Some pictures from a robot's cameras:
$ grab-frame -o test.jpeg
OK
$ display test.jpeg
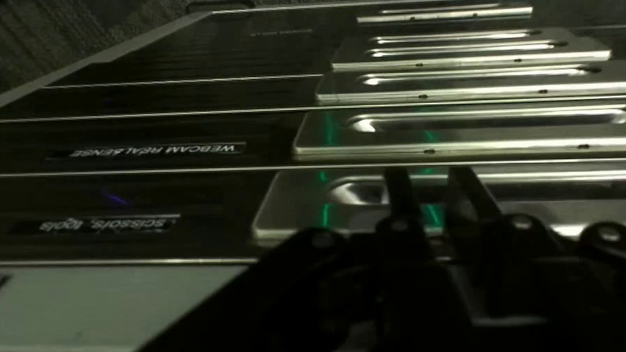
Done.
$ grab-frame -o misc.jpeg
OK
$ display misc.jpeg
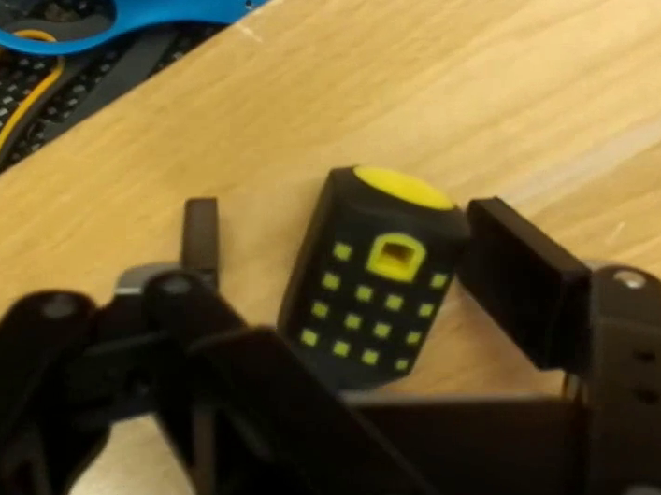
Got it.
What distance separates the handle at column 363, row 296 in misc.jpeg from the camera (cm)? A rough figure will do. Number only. 15
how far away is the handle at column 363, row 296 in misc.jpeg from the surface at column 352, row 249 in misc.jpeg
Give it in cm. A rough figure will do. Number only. 1
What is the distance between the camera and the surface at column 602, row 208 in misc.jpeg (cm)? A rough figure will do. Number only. 18
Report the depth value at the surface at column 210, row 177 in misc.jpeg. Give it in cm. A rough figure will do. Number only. 17
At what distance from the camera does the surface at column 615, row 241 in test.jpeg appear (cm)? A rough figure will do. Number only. 11
